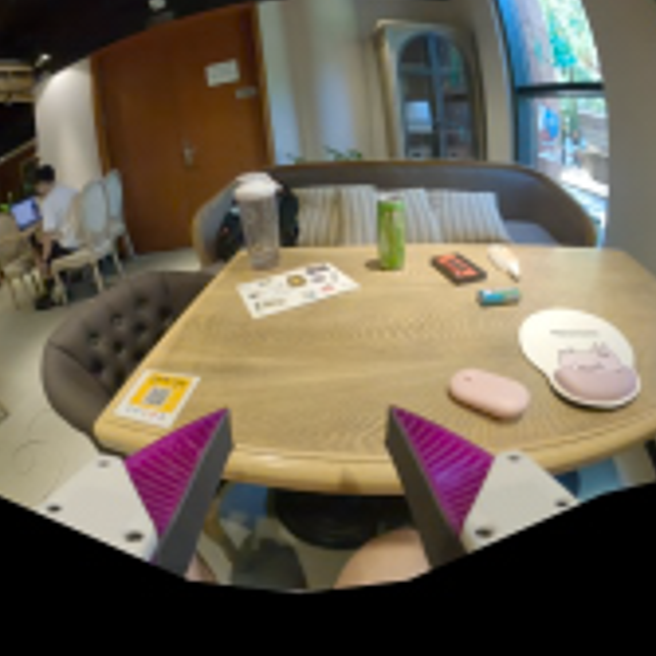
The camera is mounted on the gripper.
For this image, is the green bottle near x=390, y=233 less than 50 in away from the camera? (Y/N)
Y.
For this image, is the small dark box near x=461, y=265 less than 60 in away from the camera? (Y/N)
Y.
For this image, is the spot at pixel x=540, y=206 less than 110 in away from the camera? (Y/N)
Y.
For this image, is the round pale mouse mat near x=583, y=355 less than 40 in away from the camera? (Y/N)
Y.
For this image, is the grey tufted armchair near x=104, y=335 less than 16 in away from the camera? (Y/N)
N.
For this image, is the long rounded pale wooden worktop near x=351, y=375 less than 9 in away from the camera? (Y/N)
N.
